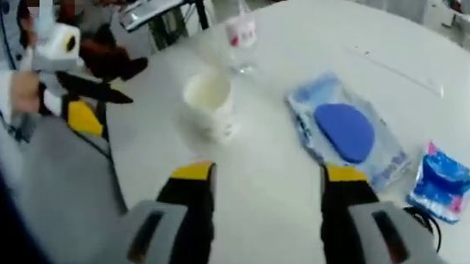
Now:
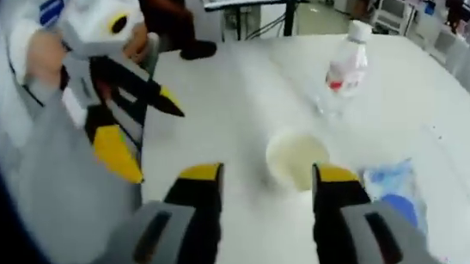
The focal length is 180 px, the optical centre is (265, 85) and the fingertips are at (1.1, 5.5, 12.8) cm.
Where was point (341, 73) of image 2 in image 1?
[234, 29]
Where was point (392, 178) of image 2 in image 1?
[318, 92]
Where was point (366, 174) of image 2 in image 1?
[290, 97]
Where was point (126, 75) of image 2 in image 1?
[83, 83]
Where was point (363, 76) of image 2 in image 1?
[254, 25]
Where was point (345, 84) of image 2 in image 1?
[240, 36]
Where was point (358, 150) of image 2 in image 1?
[279, 85]
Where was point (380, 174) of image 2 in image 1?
[304, 94]
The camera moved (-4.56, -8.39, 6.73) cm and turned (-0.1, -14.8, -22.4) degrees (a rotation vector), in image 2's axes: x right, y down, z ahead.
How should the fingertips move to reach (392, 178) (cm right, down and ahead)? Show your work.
In image 1: (318, 92)
Lens distortion: too large to triangulate
Depth: about 20.0 cm
Right of the camera: about 19.8 cm
Down from the camera: about 14.4 cm
From the fingertips = (right, down, depth) - fingertips = (19.8, 14.4, 20.0) - (1.1, 5.5, 12.8) = (18.7, 8.9, 7.2) cm
Between the fingers? no
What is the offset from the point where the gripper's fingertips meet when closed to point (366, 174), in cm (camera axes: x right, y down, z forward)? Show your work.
In image 1: (290, 97)
Lens distortion: too large to triangulate
Depth: about 21.5 cm
Right of the camera: about 15.2 cm
Down from the camera: about 13.2 cm
From the fingertips = (right, down, depth) - fingertips = (15.2, 13.2, 21.5) - (1.1, 5.5, 12.8) = (14.1, 7.7, 8.7) cm
Between the fingers? no
